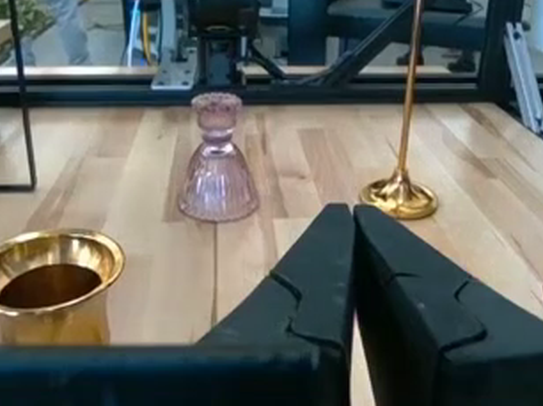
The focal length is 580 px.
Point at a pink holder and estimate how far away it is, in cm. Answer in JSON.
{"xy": [217, 160], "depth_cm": 46.2}
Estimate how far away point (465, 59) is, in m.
0.845
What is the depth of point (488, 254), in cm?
42.7
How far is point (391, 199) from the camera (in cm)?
48.7
